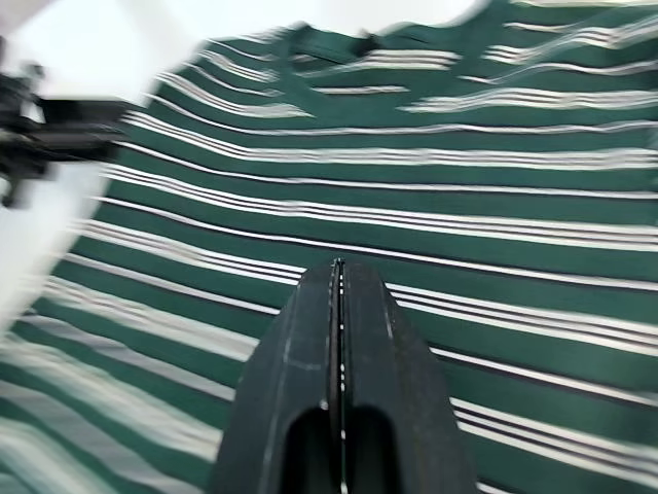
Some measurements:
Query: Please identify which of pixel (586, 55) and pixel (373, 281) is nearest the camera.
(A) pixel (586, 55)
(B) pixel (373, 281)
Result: B
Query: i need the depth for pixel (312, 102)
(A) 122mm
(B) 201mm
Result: B
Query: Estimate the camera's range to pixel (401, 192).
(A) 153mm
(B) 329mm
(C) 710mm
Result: A
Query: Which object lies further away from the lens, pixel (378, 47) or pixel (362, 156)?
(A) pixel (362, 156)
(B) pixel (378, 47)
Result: B
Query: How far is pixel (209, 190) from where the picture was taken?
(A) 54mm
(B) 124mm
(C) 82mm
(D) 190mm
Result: D
